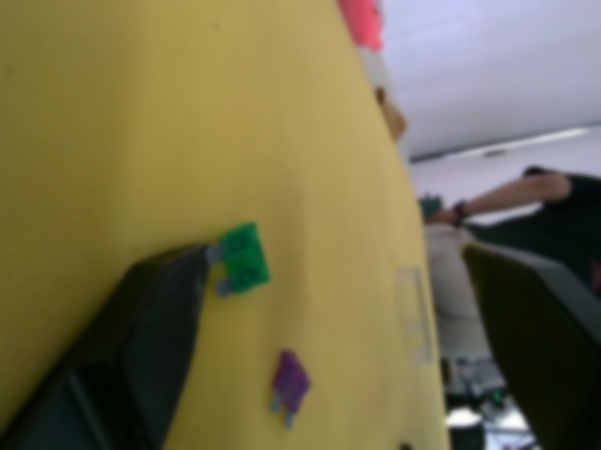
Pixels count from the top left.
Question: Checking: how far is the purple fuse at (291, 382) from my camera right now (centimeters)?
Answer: It's about 13.9 centimeters away.

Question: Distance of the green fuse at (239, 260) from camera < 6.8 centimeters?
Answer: no

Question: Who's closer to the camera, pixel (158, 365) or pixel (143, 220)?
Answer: Pixel (158, 365) is in front.

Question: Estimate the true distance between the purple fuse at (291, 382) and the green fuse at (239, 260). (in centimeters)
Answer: Best guess: 5.8 centimeters.

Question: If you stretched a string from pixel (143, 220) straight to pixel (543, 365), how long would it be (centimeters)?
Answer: The distance is about 9.3 centimeters.

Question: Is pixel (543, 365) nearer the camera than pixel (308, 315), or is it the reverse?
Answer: Closer: pixel (543, 365)

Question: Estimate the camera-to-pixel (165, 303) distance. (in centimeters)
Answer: Around 7.0 centimeters.

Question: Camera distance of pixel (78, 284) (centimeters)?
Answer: Depth: 7.4 centimeters.

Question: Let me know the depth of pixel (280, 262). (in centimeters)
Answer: Approximately 15.4 centimeters.

